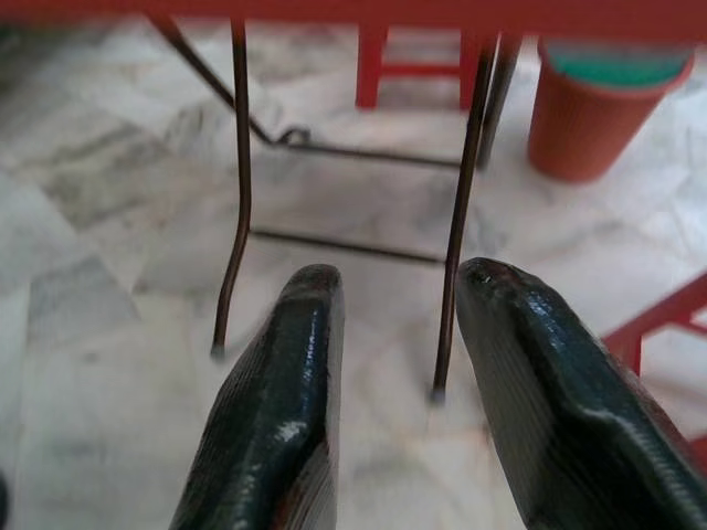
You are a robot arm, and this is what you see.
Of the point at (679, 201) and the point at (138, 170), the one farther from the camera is the point at (138, 170).
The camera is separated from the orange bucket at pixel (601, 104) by 796 mm.
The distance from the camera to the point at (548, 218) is 866 mm.
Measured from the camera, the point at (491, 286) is 79 mm away.
